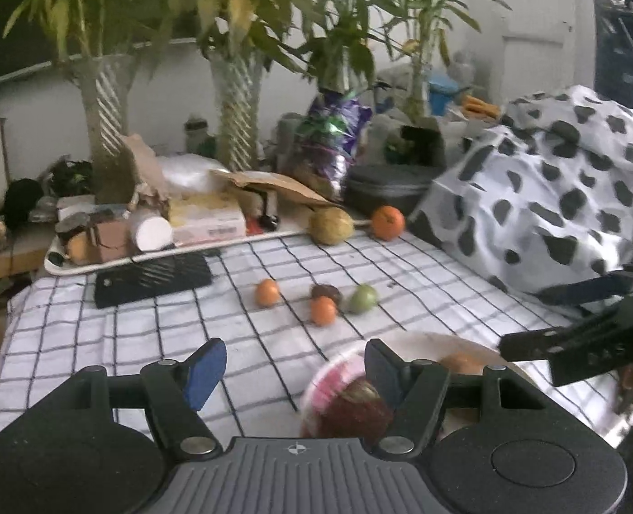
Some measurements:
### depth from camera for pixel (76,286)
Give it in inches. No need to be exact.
13

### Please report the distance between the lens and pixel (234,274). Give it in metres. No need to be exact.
0.40

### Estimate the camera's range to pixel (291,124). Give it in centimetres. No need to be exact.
87

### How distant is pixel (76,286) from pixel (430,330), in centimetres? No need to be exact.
42

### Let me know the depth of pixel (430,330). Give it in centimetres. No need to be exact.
33

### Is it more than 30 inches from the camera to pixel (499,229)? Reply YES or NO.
NO

